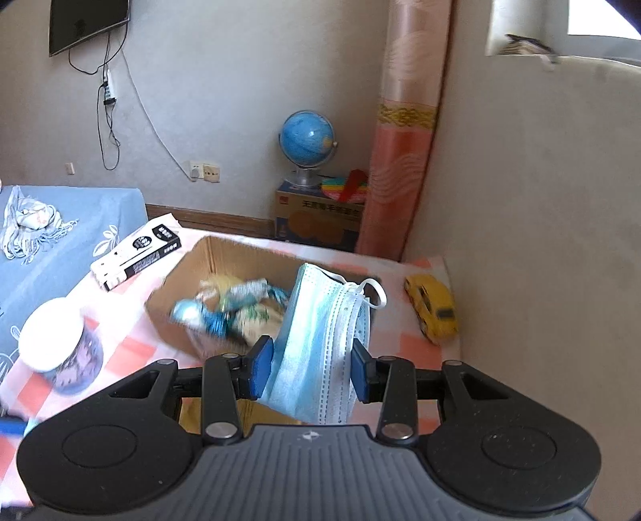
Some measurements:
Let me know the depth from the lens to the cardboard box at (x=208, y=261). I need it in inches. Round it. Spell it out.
fifteen inches
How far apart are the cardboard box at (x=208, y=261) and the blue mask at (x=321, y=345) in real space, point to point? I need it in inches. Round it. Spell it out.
twelve inches
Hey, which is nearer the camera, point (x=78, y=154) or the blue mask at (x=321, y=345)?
the blue mask at (x=321, y=345)
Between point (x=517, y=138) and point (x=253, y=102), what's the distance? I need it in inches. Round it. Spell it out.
forty-three inches
